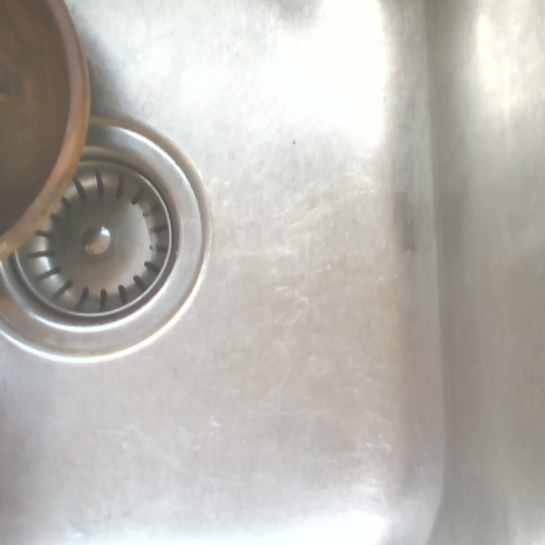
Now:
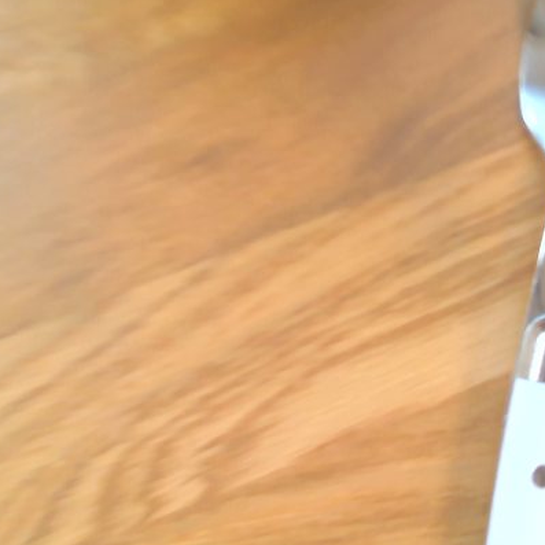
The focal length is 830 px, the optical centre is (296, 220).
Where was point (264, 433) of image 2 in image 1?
out of view
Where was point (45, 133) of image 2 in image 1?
out of view
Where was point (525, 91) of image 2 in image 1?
out of view
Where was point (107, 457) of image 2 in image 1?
out of view
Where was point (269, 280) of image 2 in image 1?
out of view
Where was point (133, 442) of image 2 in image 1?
out of view
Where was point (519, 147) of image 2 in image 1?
out of view
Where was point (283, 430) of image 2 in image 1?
out of view
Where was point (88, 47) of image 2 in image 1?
out of view
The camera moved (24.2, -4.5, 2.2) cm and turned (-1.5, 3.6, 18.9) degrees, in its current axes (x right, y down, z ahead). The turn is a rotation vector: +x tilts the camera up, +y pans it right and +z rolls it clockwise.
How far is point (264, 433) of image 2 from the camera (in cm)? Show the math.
Same point in image 1: out of view, so can't triangulate
Estimated depth ≈ 18.5 cm
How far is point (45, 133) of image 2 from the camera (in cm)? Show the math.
Same point in image 1: out of view, so can't triangulate
Estimated depth ≈ 19.0 cm
